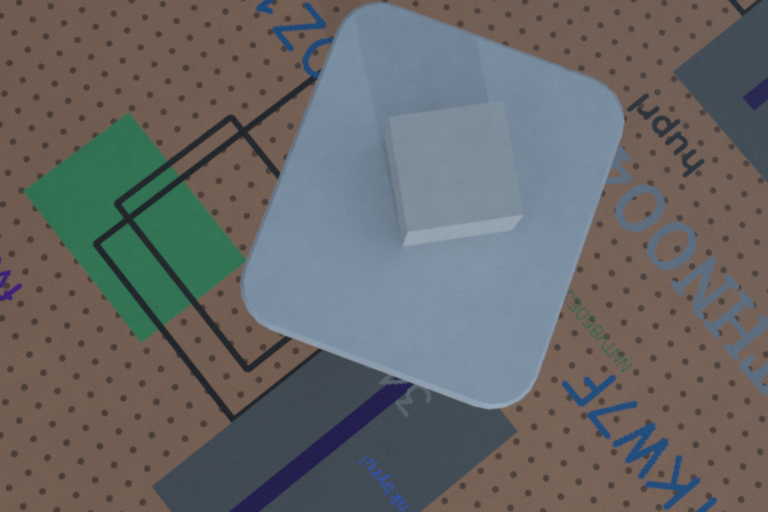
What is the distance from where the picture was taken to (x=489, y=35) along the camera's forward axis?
53.7 centimetres

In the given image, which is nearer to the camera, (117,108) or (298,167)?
(298,167)

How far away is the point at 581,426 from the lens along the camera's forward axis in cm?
51.3

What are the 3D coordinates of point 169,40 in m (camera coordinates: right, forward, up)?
(-0.091, 0.532, 0.091)

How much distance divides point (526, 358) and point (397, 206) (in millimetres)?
51

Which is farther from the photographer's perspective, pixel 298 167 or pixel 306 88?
pixel 306 88

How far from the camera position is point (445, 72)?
333mm

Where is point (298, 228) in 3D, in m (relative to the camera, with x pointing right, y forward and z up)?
(-0.022, 0.325, 0.007)

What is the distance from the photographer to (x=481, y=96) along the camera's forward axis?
0.332 metres

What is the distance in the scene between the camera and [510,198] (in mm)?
306

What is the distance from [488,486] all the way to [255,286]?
218mm

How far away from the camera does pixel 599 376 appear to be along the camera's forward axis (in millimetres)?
517

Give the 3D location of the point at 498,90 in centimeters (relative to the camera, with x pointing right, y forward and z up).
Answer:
(3.0, 33.2, 4.4)

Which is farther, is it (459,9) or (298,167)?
(459,9)

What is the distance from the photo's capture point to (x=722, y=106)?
53.7cm

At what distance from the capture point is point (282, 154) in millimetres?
526

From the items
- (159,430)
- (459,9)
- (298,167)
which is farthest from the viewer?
(459,9)

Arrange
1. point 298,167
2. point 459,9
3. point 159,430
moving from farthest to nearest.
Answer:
point 459,9, point 159,430, point 298,167

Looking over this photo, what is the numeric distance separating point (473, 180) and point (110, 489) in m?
0.261

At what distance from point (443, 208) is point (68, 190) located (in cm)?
26.0

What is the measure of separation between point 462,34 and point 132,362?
238 millimetres

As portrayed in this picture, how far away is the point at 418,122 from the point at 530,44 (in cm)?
24.3

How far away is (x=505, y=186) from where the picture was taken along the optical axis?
30.6 centimetres
